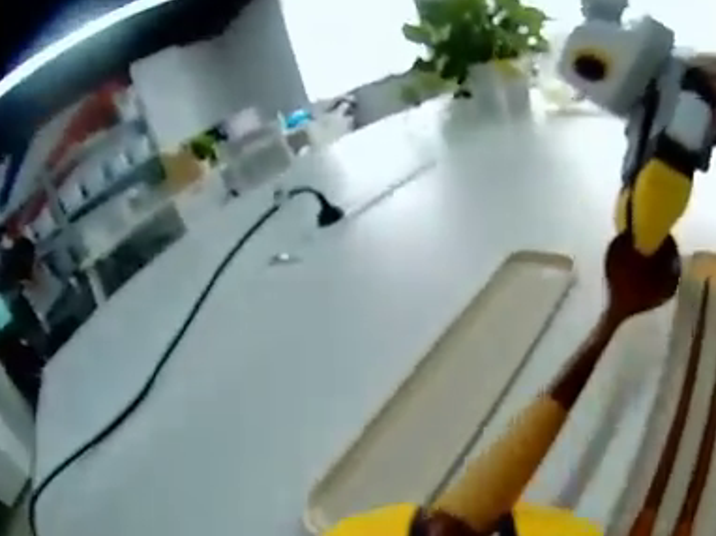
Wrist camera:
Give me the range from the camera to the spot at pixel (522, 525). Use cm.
7.3 cm

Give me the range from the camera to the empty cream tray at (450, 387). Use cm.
20.0 cm

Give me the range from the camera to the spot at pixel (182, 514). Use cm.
19.6 cm

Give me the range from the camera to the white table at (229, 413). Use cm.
26.0 cm

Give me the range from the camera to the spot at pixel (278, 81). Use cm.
393.3 cm

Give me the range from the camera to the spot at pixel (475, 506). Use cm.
8.2 cm

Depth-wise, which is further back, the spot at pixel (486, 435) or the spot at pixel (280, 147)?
The spot at pixel (280, 147)

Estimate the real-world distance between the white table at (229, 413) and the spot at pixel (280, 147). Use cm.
237.9 cm

